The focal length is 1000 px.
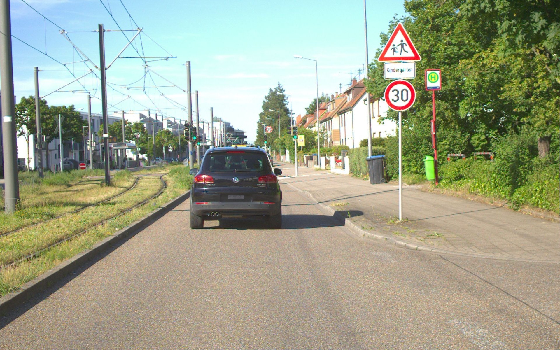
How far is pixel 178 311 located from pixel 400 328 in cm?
227

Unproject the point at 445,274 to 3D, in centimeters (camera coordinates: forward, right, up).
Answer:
(1239, 207, -127)

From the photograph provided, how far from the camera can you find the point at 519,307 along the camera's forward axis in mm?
9982

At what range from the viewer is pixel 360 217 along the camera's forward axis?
21450mm

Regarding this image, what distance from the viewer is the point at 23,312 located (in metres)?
9.68

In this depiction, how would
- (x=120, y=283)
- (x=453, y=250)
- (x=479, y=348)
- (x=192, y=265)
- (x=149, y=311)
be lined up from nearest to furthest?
(x=479, y=348), (x=149, y=311), (x=120, y=283), (x=192, y=265), (x=453, y=250)

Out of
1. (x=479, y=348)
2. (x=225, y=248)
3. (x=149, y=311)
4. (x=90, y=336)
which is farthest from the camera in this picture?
(x=225, y=248)

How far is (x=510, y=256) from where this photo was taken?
46.6 feet

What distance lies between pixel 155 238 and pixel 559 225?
279 inches

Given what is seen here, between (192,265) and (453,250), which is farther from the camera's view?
(453,250)

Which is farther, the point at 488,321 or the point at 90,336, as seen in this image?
the point at 488,321

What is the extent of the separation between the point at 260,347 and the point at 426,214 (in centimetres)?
1339

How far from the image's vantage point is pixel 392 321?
9.15m

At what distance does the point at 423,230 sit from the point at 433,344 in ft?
30.7

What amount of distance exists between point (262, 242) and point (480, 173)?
10.3 meters

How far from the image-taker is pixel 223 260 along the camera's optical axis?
14165 mm

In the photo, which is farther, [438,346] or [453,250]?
[453,250]

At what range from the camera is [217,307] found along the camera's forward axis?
10014 millimetres

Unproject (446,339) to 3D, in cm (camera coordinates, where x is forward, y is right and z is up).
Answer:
(835, 140, -139)

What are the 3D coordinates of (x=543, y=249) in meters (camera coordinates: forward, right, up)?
(14.67, 3.90, -1.14)

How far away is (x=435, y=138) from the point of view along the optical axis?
35.0m

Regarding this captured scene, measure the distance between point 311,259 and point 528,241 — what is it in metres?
3.51

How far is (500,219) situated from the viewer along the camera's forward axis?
18.8m
